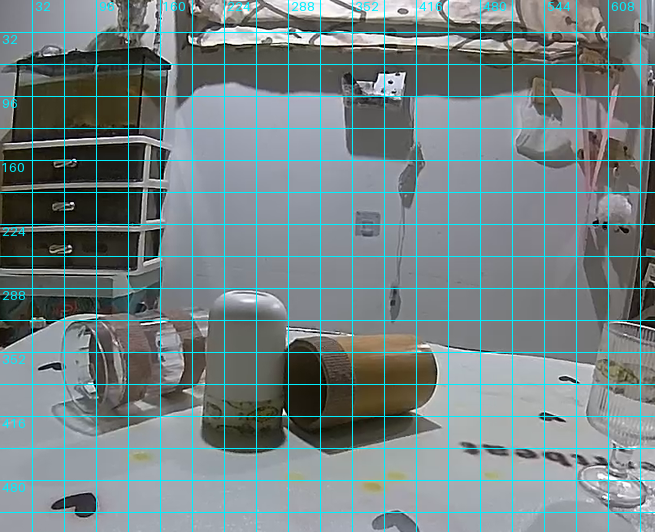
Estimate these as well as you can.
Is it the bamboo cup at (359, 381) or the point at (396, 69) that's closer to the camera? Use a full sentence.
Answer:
The bamboo cup at (359, 381) and the point at (396, 69) differ in depth, and the closer of them is the bamboo cup at (359, 381).
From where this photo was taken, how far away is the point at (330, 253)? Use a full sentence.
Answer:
The point at (330, 253) lies at roughly 4.6 feet from the camera.
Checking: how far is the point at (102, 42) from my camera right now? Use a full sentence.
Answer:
The point at (102, 42) sits 4.4 feet from the camera.
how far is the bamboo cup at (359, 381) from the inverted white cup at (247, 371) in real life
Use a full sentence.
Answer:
From the inverted white cup at (247, 371) to the bamboo cup at (359, 381) it is 0.3 feet.
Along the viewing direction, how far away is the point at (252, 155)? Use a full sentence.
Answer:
From where the picture was taken, the point at (252, 155) is about 4.5 feet away.
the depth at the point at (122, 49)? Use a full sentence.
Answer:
From where the picture was taken, the point at (122, 49) is about 3.9 feet away.
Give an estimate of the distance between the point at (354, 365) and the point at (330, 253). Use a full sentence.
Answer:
Measured point to point, the point at (354, 365) and the point at (330, 253) are 3.1 feet apart.
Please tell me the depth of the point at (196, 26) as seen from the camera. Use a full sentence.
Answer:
The distance between the lens and the point at (196, 26) is 4.3 feet.
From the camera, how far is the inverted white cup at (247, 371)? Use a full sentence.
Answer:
Relative to the camera, the inverted white cup at (247, 371) sits at a depth of 1.5 feet.
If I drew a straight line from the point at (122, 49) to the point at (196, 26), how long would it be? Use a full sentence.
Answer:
The distance of the point at (122, 49) from the point at (196, 26) is about 0.7 feet.
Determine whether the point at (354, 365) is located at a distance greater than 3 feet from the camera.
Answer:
No.
